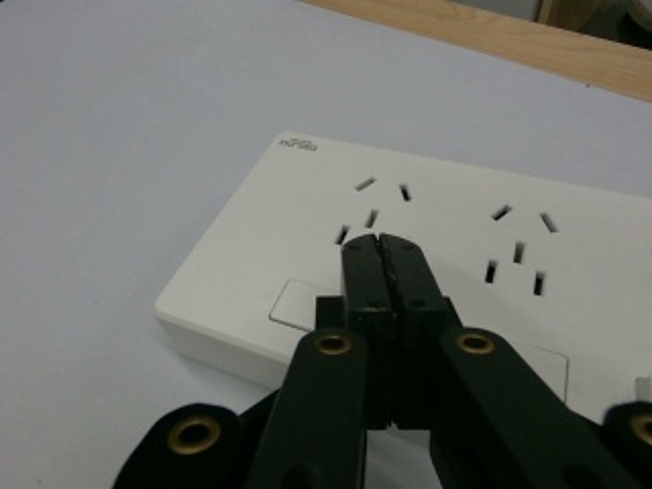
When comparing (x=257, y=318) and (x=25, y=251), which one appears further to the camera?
(x=25, y=251)

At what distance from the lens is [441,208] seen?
136 mm

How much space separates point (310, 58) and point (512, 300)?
196 mm

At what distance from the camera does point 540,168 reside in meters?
0.18

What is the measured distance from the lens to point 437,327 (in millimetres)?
74

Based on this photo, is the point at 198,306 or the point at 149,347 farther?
the point at 149,347

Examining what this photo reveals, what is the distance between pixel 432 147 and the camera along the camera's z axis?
19.4 centimetres

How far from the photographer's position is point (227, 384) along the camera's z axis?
132 mm

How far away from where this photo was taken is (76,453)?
0.407 feet

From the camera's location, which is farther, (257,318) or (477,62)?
(477,62)

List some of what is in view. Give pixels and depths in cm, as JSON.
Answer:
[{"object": "square switch", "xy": [296, 304], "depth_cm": 11.9}]

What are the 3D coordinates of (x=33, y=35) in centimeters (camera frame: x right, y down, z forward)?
(-20.2, -14.4, 31.0)

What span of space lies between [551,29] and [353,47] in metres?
0.14

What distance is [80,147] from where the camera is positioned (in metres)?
0.22

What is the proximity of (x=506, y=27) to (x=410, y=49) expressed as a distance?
100mm

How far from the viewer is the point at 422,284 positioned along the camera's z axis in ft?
0.27

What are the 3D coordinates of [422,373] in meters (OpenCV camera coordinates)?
(0.017, 0.022, 0.075)

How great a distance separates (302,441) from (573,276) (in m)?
0.10
